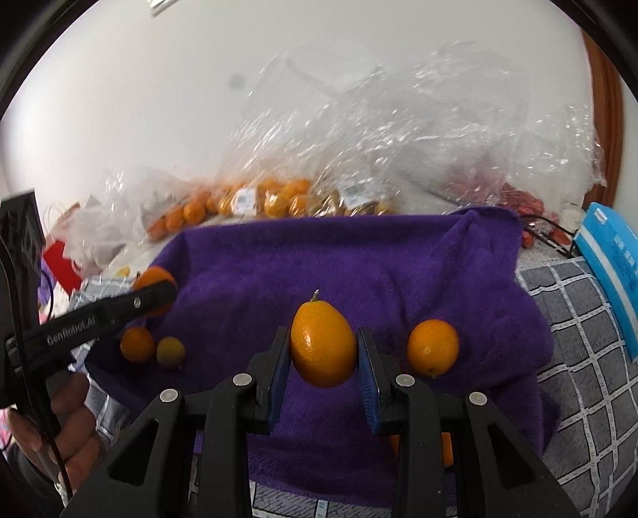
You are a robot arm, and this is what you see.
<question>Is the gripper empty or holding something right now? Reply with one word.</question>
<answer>Holding</answer>
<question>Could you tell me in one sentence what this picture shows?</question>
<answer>A black two-jawed gripper holds a small orange fruit over a purple cloth with other small fruits on it, while clear plastic bags of fruit sit behind against a white wall.</answer>
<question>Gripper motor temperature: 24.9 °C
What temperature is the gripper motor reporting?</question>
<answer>24.9 °C</answer>
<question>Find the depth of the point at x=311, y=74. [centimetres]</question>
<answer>The point at x=311, y=74 sits about 27.6cm away.</answer>
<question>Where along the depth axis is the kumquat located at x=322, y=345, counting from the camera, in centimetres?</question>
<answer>Roughly 10.0cm.</answer>
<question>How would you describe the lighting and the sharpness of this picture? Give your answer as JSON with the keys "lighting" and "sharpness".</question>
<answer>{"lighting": "bright", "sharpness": "mostly clear"}</answer>
